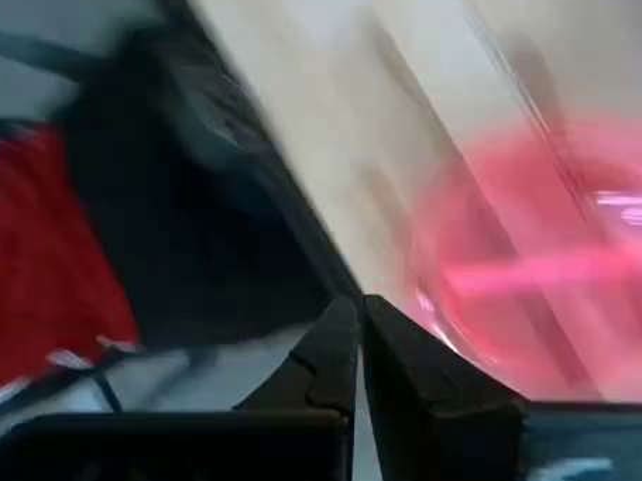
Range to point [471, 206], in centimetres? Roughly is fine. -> Approximately 25 centimetres.
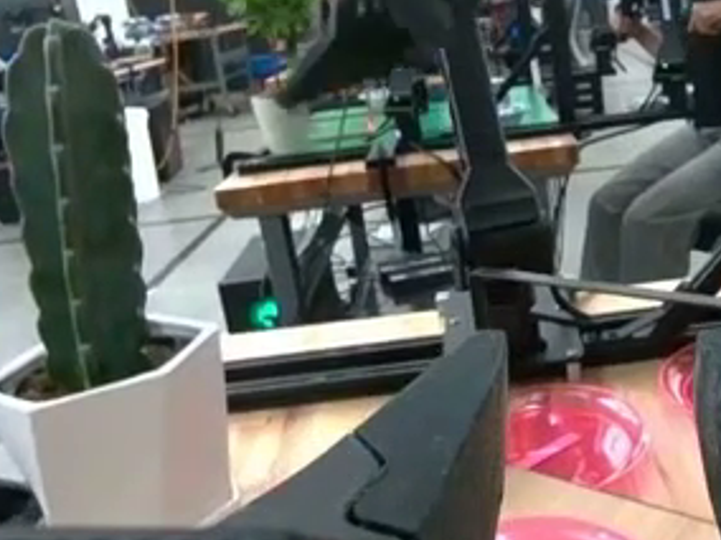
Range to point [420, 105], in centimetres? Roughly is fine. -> Approximately 188 centimetres.
